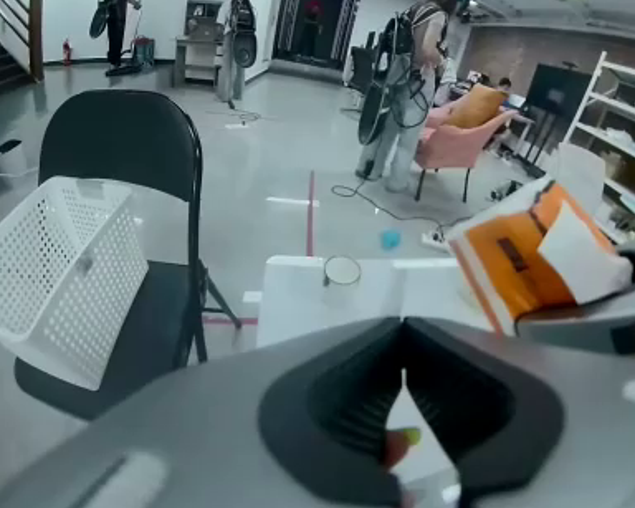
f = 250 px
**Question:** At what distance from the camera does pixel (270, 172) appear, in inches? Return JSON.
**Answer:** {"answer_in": 71.5}

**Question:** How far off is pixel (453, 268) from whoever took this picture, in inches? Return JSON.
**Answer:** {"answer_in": 26.5}

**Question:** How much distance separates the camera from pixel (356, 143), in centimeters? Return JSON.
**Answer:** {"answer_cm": 243.8}

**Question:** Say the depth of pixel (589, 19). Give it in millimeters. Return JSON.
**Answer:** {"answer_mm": 1072}

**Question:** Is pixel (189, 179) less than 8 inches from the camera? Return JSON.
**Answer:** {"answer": false}

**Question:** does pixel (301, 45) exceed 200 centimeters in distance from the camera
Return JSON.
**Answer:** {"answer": true}

